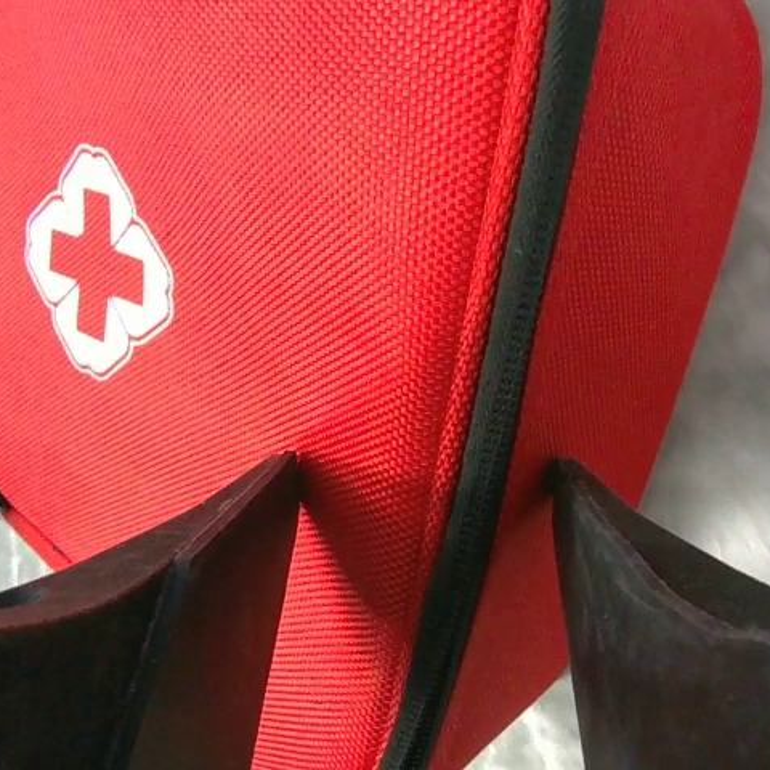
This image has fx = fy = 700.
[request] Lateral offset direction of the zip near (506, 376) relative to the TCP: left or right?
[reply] right
